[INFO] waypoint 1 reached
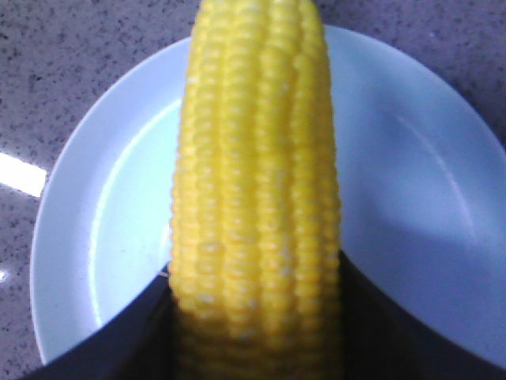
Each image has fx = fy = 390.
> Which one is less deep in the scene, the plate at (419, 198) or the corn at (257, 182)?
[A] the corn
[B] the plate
[A]
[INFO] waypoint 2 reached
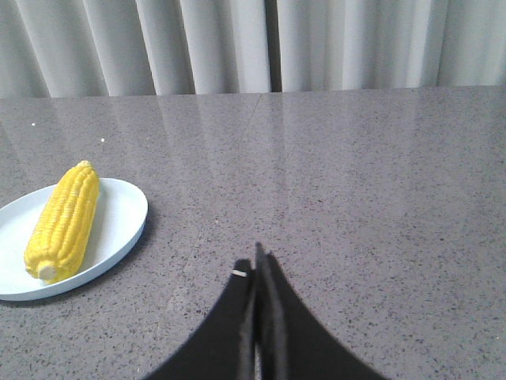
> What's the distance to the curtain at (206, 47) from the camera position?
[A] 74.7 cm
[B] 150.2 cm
[A]
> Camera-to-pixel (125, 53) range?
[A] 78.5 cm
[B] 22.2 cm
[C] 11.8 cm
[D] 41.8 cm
[A]
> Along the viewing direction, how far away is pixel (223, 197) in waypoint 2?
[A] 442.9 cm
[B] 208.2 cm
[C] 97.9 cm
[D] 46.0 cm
[D]
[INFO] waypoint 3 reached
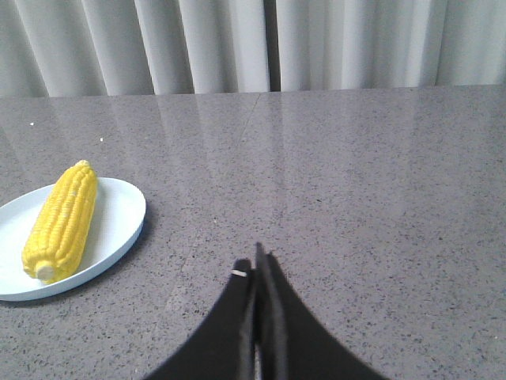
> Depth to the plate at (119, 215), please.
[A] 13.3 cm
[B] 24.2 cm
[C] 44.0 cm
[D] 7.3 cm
[C]
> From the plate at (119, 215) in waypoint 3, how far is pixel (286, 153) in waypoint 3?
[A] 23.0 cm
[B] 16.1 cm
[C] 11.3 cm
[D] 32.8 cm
[A]
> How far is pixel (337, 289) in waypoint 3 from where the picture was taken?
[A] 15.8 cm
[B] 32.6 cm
[B]
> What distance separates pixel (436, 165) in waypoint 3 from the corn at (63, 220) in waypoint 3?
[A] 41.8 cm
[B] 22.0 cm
[A]
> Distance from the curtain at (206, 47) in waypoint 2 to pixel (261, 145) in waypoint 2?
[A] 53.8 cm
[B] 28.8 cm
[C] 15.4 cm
[B]
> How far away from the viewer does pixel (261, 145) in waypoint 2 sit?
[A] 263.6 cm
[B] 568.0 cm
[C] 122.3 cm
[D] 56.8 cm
[D]
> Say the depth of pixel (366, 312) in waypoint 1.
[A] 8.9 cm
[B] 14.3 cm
[A]
